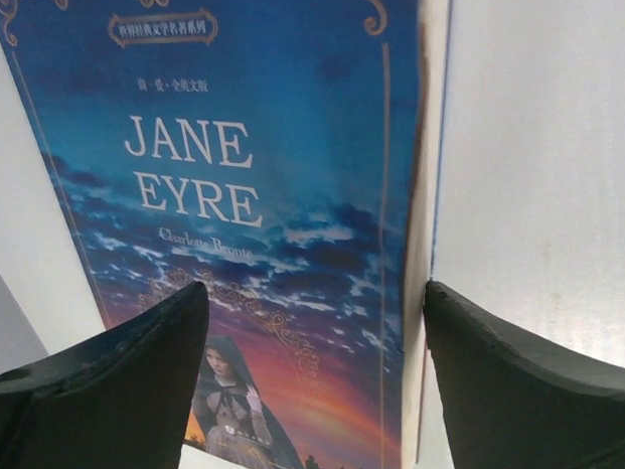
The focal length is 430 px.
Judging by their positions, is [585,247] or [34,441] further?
[585,247]

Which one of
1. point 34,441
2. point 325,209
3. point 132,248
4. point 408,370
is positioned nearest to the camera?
point 34,441

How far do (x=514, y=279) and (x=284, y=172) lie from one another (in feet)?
0.27

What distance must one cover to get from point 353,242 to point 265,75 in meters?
0.06

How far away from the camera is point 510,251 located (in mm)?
137

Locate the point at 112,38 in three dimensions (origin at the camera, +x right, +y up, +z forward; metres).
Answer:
(-0.063, 0.061, 0.136)

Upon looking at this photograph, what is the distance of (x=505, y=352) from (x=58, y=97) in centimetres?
16.7

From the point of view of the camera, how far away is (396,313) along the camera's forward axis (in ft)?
0.47

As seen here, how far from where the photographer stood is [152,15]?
0.13 m

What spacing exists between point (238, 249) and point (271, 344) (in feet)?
0.14

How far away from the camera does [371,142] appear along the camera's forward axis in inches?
4.68

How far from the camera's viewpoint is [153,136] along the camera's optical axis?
14.7cm

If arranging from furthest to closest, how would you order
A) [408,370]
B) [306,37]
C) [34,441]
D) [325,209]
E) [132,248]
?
[132,248] > [408,370] > [325,209] > [306,37] > [34,441]

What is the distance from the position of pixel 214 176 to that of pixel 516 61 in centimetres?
9.6

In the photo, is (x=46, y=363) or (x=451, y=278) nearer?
(x=46, y=363)

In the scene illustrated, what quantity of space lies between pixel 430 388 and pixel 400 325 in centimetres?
5.2

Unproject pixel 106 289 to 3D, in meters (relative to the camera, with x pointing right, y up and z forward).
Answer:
(-0.097, -0.026, 0.205)

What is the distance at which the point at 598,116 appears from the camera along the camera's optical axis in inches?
4.38

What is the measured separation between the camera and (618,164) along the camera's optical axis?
114mm

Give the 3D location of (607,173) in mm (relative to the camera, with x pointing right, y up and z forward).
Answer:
(81, 17, 116)

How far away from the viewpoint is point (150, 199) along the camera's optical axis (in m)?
0.16

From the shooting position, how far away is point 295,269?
14.9 cm
